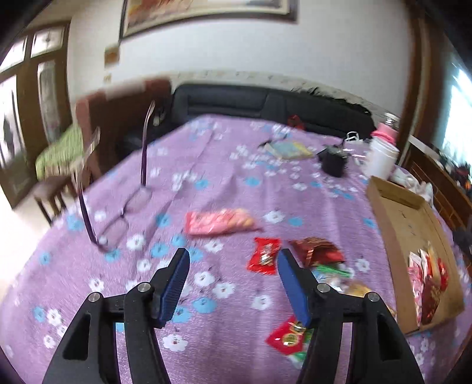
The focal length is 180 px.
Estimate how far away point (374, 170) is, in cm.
35.7
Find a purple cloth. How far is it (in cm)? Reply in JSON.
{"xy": [210, 165], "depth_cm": 34.4}
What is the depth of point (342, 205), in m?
0.28
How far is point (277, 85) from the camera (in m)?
1.32
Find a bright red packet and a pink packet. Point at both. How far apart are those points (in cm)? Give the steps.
Bright red packet: at (262, 260), depth ≈ 18.5 cm
Pink packet: at (225, 220), depth ≈ 22.0 cm
Offset across the image ≈ 5.8 cm
Depth offset = 22.0 - 18.5 = 3.5 cm
Straight-line distance = sqrt(offset across the image^2 + depth offset^2) = sqrt(5.8^2 + 3.5^2) = 6.8 cm
